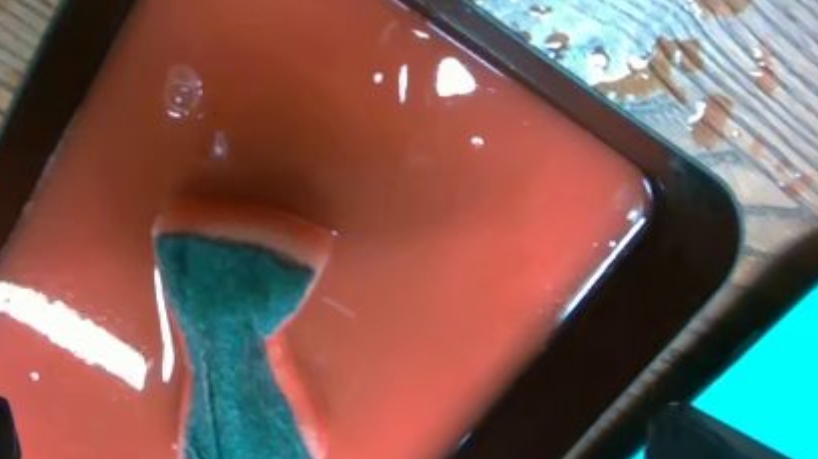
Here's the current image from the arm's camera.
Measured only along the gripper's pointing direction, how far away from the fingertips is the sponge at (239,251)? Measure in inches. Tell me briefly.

Around 3.6 in to go.

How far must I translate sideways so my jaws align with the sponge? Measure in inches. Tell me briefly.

Close to 1.0 in to the left.

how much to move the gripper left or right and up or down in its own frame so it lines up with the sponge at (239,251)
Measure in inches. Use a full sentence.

The gripper should go 1.0 in to the left and 0.9 in down.

